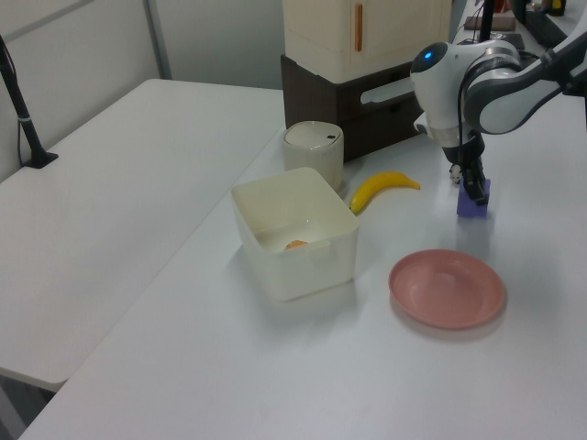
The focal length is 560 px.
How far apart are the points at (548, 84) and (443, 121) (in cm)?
19.6
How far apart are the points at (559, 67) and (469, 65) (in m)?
0.153
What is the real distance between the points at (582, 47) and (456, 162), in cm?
31.9
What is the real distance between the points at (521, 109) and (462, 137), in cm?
16.1
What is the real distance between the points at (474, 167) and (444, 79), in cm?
21.8
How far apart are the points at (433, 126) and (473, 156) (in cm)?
10.6
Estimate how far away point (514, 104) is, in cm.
85.0
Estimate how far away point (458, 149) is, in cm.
104.1
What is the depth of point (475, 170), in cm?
107.3
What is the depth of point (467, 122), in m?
0.992
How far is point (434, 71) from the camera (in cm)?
92.2
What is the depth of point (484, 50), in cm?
92.1
